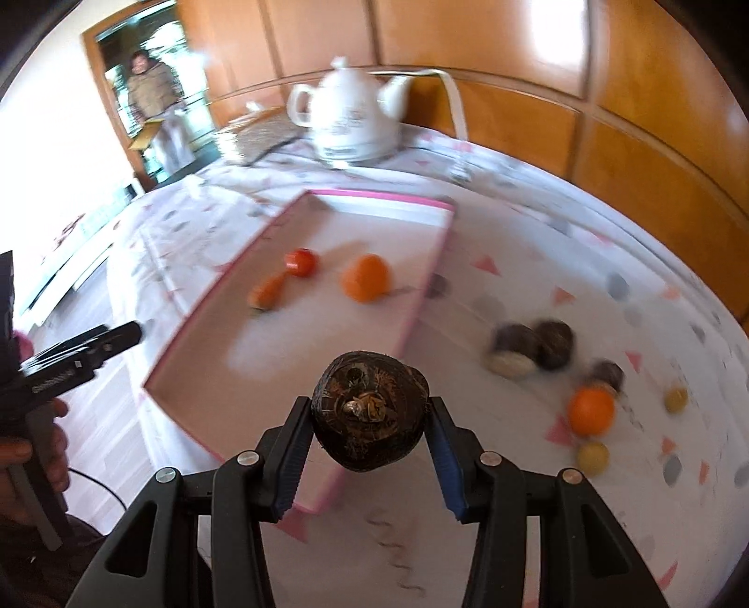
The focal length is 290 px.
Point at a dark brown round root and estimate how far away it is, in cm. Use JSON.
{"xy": [370, 401], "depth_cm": 9.8}
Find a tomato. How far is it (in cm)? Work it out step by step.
Location: (303, 260)
Edge pixels: (301, 248), (301, 277)
Size in the image = 277 - 248 = 29 px
True size ≈ 2.7 cm
Depth = focal length · true size / size in the image = 290 · 2.7 / 29 = 27.0 cm
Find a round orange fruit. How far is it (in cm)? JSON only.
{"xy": [591, 410], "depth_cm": 14.7}
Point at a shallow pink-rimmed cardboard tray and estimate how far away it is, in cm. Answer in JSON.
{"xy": [230, 376], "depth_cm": 21.8}
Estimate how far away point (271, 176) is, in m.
0.442
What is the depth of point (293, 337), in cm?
23.3
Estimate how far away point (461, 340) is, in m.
0.218
